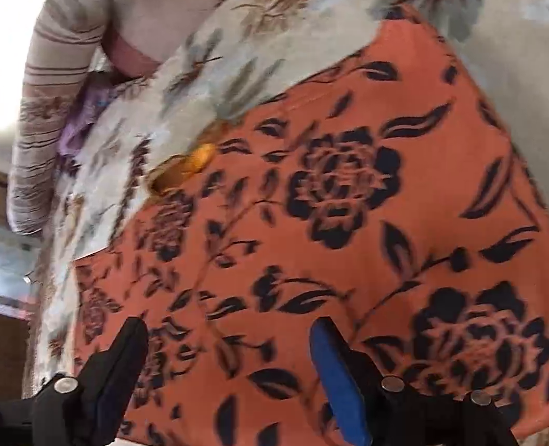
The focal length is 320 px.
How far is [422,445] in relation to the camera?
0.053 metres

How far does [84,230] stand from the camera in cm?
54.1

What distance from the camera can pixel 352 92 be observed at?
8.14 inches

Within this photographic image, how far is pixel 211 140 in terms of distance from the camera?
0.326 metres

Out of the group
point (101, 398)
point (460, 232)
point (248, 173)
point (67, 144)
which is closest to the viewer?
point (101, 398)

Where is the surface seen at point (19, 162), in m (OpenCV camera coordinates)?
(-0.612, -0.159, 0.585)

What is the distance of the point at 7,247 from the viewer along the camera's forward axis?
94.5 centimetres

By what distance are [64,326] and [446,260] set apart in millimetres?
590

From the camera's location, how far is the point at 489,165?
0.416 feet

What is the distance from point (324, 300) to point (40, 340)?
0.720 metres

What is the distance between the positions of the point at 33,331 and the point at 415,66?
93.2 cm

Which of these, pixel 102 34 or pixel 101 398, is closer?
pixel 101 398

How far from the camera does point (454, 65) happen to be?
152 mm

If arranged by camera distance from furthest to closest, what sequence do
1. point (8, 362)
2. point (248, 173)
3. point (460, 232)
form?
point (8, 362), point (248, 173), point (460, 232)

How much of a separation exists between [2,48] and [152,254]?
3.476ft

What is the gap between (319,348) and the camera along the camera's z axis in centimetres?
10.3

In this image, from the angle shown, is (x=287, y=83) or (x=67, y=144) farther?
(x=67, y=144)

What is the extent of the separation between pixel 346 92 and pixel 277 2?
0.253m

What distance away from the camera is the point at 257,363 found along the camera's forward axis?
17.8 centimetres

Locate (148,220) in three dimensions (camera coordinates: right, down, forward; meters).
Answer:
(-0.139, -0.004, 0.333)

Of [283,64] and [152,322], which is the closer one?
[152,322]

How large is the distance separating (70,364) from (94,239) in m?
0.222

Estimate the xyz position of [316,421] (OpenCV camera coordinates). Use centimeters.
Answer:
(2.5, 9.9, 13.9)
